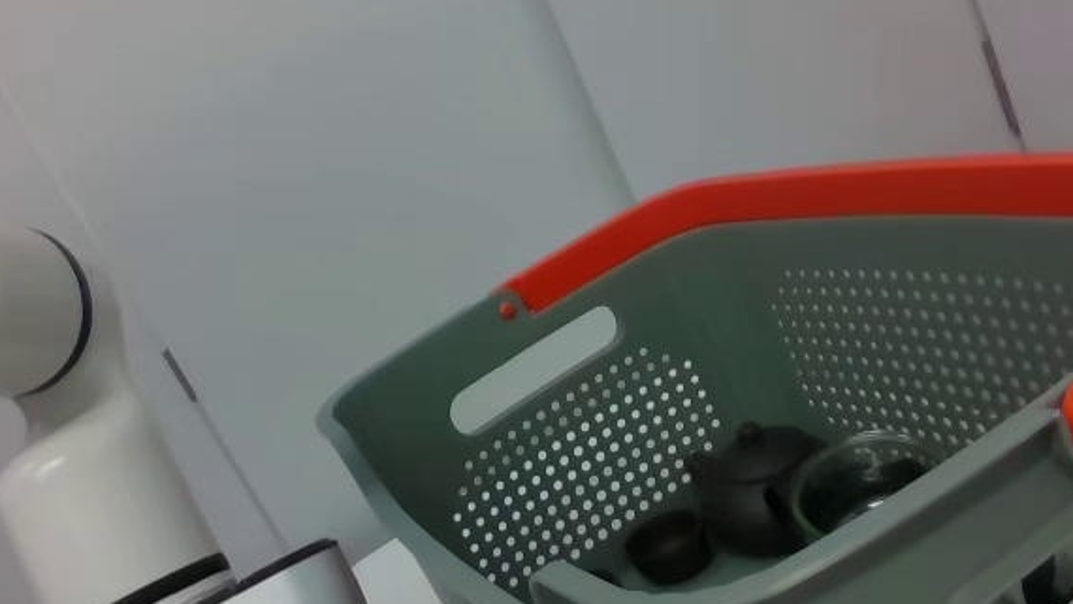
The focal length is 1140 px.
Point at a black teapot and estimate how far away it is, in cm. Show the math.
Location: (742, 482)
Opposite edges: (734, 547), (761, 428)
Apparent span = √((761 - 734)² + (547 - 428)²) = 122 px
Real span ≈ 6.6 cm
Distance from the camera = focal length · real span / apparent span = 1140 · 6.6 / 122 = 61.7 cm
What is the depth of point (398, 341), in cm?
85.8
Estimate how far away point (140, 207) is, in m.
0.776
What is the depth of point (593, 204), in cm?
88.8
